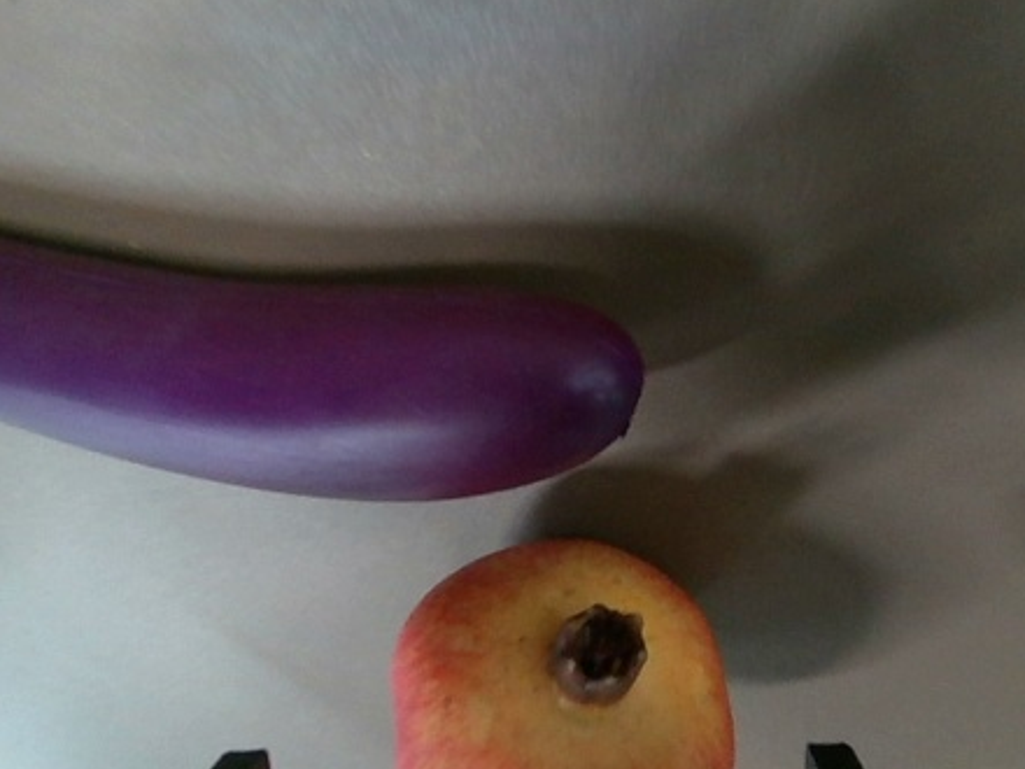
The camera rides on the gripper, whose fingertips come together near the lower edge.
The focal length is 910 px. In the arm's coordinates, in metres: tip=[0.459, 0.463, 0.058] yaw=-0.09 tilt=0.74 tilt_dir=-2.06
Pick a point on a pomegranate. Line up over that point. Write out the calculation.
Pomegranate: at (564, 725)
Spot straight below the gripper: (540, 765)
Offset right in the image ~ 0.003 m
Offset up in the image ~ 0.003 m
Image right, in the arm's axes = (cos(yaw), sin(yaw)) = (cos(-0.09), sin(-0.09)) = (0.996, -0.090)
Image up, in the arm's axes = (-sin(yaw), cos(yaw)) = (0.090, 0.996)
Move = offset right * image right + offset up * image up = 0.003 * (0.996, -0.090) + 0.003 * (0.090, 0.996) = (0.003, 0.003) m
New position = tip + move = (0.459, 0.463) + (0.003, 0.003) = (0.462, 0.466) m
Length of the move = sqrt(0.003**2 + 0.003**2) = 0.004 m
Lined up already (within 0.02 m)? 0.004 < 0.02, so yes
